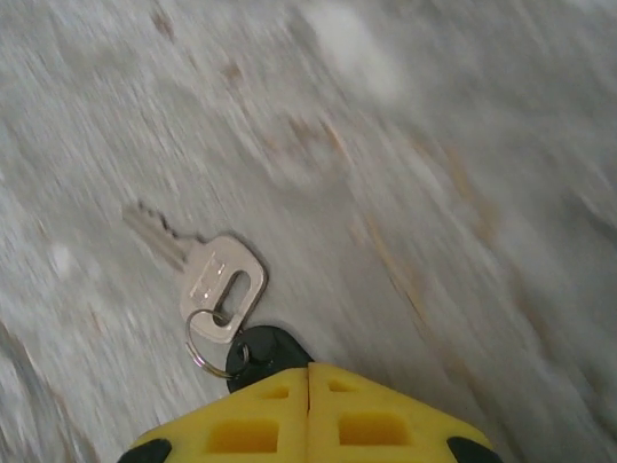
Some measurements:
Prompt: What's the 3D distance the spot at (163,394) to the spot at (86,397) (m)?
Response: I get 0.033 m.

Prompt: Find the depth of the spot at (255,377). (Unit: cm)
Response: 10.5 cm.

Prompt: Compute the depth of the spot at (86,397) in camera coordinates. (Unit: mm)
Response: About 136 mm.

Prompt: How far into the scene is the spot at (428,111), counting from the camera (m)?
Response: 0.091 m or so.

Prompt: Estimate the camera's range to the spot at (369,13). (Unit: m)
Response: The spot at (369,13) sits about 0.099 m away.

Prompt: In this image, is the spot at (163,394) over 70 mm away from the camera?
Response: Yes

